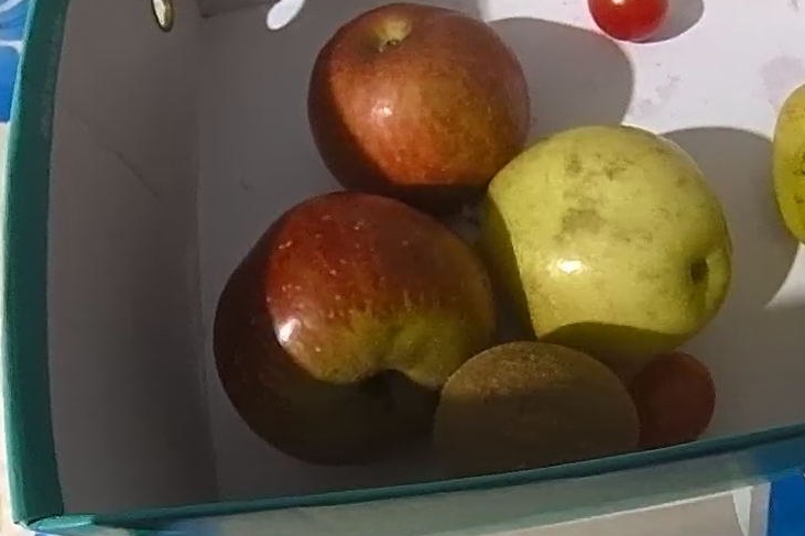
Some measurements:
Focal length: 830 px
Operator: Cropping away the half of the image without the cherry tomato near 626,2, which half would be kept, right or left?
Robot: Right.
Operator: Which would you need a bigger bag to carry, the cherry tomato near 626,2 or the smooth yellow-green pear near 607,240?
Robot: The smooth yellow-green pear.
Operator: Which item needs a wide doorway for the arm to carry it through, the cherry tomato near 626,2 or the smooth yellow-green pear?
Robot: The smooth yellow-green pear.
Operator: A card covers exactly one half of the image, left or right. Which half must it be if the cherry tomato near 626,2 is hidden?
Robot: Right.
